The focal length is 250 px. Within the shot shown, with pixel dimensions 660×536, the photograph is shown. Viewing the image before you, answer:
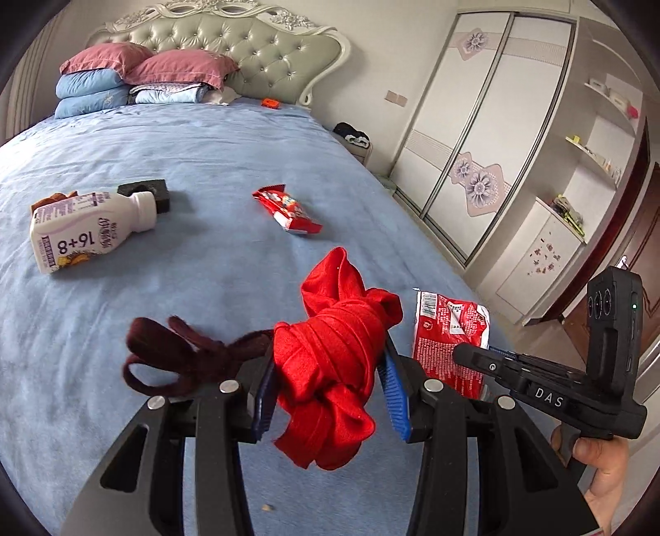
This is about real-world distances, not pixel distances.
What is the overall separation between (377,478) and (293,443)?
0.240 ft

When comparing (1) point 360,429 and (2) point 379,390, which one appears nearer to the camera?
(1) point 360,429

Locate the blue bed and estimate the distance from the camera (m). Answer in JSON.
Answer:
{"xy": [206, 289], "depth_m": 0.177}

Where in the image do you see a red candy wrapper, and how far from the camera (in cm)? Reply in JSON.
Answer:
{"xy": [289, 210], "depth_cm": 26.5}

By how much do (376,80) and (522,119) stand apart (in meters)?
1.158

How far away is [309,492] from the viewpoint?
0.308 ft

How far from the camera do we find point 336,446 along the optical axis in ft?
0.255

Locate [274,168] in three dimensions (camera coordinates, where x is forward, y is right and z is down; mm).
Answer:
(421, -102, -194)

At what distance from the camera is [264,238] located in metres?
0.251

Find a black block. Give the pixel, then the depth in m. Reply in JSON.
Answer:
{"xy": [161, 196], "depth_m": 0.226}

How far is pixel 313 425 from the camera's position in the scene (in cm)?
7.9

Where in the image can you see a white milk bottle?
(87,227)

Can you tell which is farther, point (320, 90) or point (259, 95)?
point (320, 90)

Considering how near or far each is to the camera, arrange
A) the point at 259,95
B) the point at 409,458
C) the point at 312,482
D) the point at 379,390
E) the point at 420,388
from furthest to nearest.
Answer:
1. the point at 259,95
2. the point at 379,390
3. the point at 409,458
4. the point at 312,482
5. the point at 420,388

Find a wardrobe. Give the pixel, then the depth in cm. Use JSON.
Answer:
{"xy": [474, 136], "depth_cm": 127.8}

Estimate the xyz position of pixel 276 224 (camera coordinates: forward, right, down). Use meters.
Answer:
(0.278, -0.061, -0.057)

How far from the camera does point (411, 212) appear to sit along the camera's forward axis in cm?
182.7

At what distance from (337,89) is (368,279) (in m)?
1.919

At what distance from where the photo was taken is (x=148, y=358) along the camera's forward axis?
0.103 meters

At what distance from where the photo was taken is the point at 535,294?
119.4cm

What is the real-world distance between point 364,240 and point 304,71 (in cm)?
168.6

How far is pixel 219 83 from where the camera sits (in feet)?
3.008

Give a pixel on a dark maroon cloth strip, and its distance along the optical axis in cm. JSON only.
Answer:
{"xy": [177, 355], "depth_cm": 11.4}
